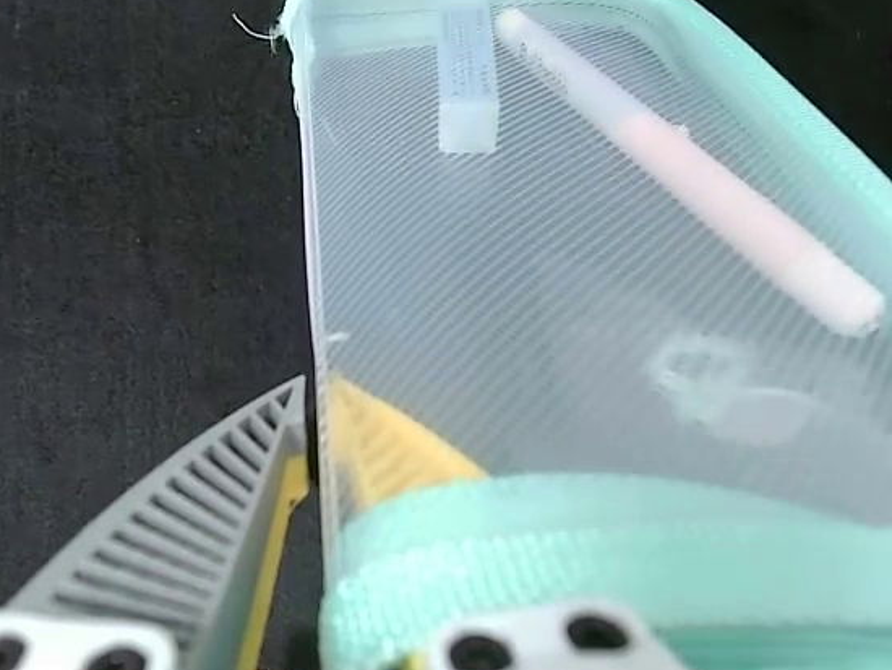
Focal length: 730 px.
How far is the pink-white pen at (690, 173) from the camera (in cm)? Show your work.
True size ≈ 13.4 cm
Edges: (499, 14), (877, 329)
Size in pixels = √((877 − 499)² + (329 − 14)²) = 492 px
Depth = focal length × true size / size in pixels = 730 × 13.4 / 492 = 19.9 cm
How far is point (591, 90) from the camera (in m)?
0.211
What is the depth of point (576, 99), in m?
0.215
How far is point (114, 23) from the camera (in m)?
0.257
